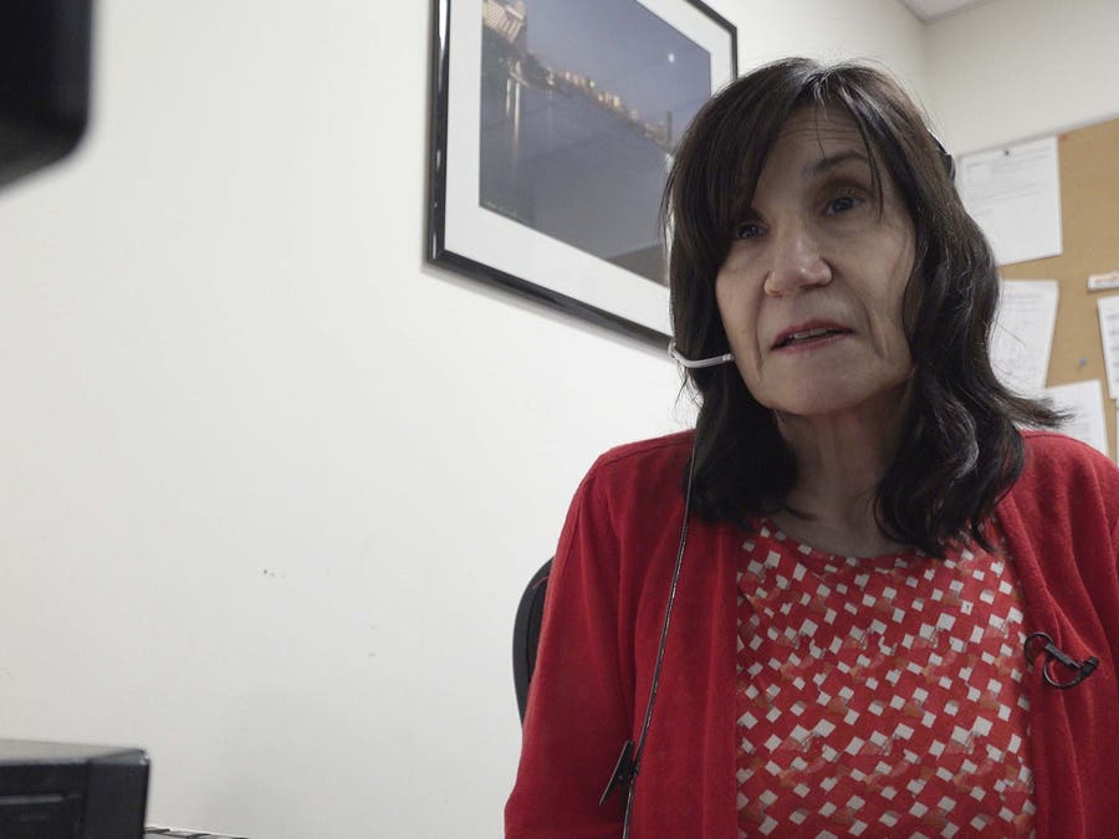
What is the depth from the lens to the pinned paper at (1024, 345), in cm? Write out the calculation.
Edge pixels: (1032, 280), (1016, 392)
Real span across the view ≈ 28.4 cm
Span in the image = sqrt((1032 - 1016)^2 + (392 - 280)^2) = 113 px
Focal length ≈ 1100 px
Depth = focal length * real span / span in the image = 1100 * 28.4 / 113 = 276.5 cm
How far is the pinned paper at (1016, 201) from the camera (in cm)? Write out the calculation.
Edge pixels: (1009, 146), (1009, 264)
Real span across the view ≈ 30.6 cm
Span in the image = 264 - 146 = 118 px
Depth = focal length * real span / span in the image = 1100 * 30.6 / 118 = 285.3 cm
